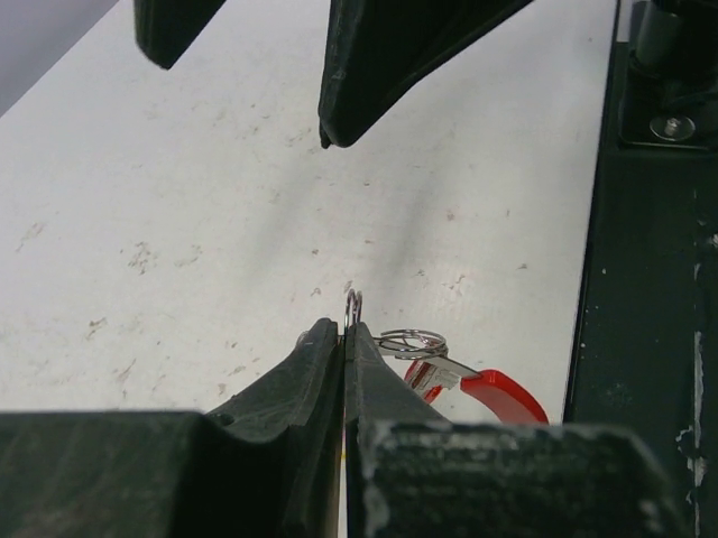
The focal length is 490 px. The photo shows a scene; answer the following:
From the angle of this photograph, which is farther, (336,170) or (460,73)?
(460,73)

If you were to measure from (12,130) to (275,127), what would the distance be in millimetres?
358

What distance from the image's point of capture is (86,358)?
0.372 m

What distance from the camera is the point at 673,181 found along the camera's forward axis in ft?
1.143

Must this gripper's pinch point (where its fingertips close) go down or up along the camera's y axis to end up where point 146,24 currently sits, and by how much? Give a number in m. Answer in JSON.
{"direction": "up", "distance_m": 0.102}

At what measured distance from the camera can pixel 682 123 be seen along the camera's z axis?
1.208 ft

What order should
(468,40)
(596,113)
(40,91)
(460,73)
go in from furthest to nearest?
(40,91)
(460,73)
(596,113)
(468,40)

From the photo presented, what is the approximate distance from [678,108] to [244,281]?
1.204 feet

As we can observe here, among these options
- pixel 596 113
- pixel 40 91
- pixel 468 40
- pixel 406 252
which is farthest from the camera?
pixel 40 91

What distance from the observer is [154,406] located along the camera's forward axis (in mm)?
336

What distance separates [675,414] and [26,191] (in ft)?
1.995

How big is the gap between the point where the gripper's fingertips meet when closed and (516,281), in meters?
0.214

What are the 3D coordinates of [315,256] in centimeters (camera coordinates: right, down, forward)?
(-3.4, -1.0, 38.0)

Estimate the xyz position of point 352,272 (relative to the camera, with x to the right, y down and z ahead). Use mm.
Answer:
(-5, 3, 365)

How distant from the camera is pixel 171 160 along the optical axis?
1.606 feet

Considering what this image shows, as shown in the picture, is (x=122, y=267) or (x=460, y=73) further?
(x=460, y=73)

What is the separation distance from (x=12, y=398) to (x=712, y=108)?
58.0cm

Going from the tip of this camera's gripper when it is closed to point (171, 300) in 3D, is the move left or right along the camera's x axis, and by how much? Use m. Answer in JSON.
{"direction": "left", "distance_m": 0.145}

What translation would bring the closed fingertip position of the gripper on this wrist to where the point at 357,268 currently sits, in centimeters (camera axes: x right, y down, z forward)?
(0.3, -1.9, 21.6)

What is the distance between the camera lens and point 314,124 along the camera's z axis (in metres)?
0.473

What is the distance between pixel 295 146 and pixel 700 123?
333 millimetres

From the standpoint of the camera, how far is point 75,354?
0.376 metres

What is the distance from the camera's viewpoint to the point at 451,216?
14.73 inches

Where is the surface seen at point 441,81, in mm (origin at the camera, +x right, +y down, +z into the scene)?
(80, -182, 470)

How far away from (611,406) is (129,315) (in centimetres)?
35.0

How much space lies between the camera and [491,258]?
0.346 metres

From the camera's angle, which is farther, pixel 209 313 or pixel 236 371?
pixel 209 313
